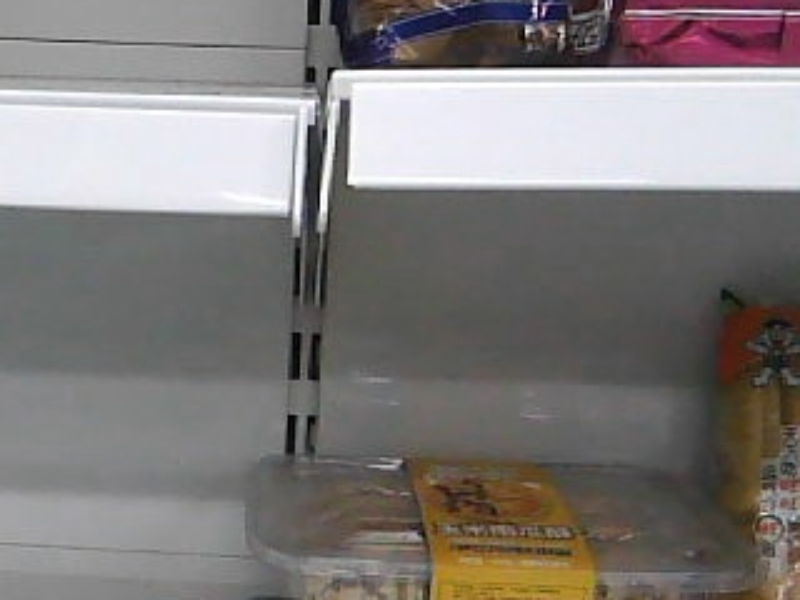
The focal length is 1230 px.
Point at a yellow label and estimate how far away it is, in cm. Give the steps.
Location: (511, 561)
Edges: (431, 592), (593, 585)
Span in the image = √((593 - 431)² + (592 - 585)²) = 162 px
True span ≈ 7.2 cm
Distance = focal length × true span / span in the image = 1230 × 7.2 / 162 = 54.7 cm
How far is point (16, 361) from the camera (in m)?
0.728
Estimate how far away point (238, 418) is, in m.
0.725
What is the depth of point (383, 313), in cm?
70.1
